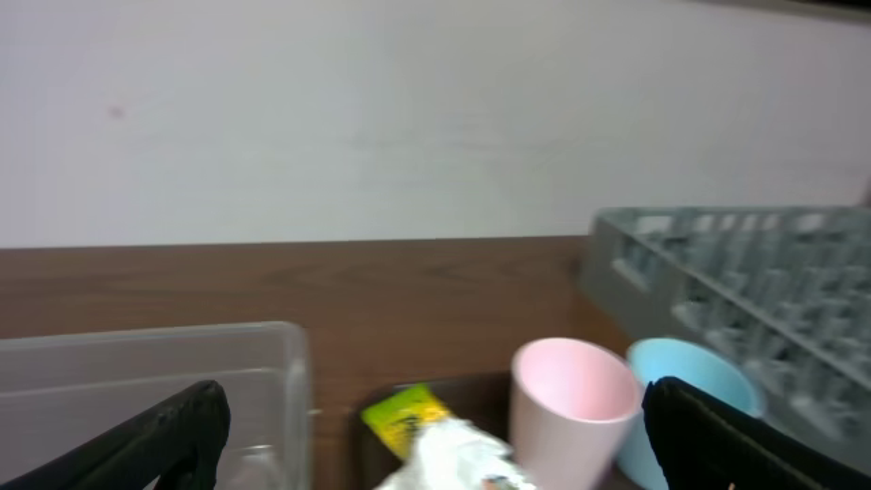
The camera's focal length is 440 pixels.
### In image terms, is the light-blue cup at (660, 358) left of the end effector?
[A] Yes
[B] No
B

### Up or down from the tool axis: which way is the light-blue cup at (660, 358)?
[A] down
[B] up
A

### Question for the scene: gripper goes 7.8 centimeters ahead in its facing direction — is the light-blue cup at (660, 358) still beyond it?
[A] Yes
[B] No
A

